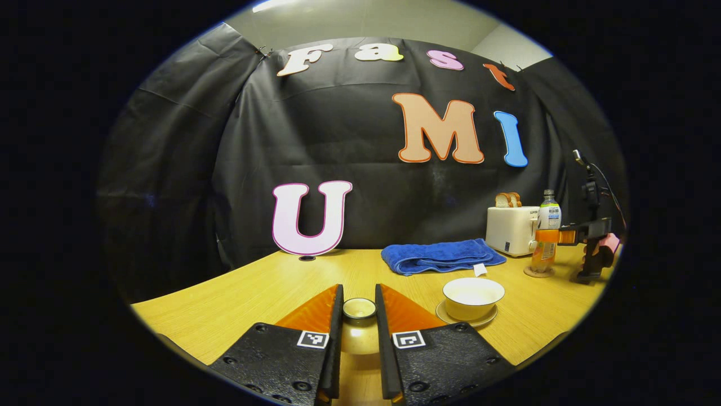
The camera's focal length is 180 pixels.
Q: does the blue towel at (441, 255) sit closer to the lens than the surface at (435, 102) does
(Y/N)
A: Y.
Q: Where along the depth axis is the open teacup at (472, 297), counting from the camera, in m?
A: Maybe 0.177 m.
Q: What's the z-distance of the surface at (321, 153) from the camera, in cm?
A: Somewhere near 66.6 cm.
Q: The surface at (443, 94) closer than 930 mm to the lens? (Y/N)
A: Y.
